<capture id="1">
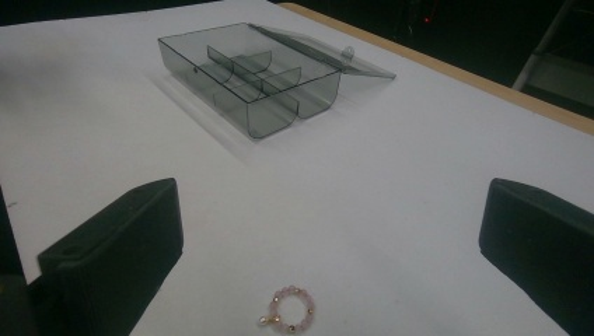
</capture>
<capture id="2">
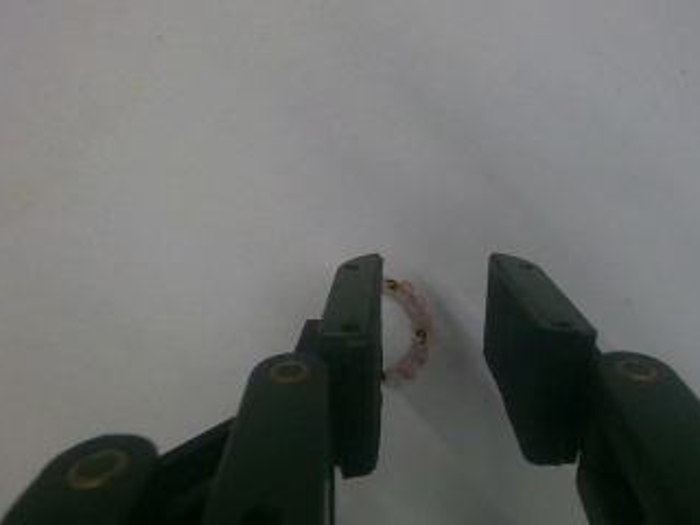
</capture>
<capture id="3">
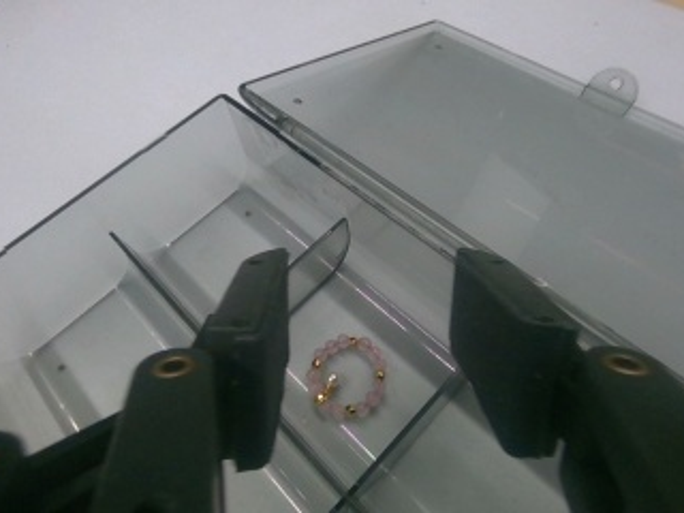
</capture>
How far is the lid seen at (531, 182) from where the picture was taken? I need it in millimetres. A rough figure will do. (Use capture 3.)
185

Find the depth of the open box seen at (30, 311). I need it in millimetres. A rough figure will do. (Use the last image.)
155

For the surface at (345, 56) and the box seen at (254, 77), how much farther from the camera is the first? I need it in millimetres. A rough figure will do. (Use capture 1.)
98

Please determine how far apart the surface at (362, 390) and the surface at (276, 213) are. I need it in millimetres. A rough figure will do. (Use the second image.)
66

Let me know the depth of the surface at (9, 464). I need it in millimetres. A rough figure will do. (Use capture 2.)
116

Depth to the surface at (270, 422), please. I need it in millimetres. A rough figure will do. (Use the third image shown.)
75

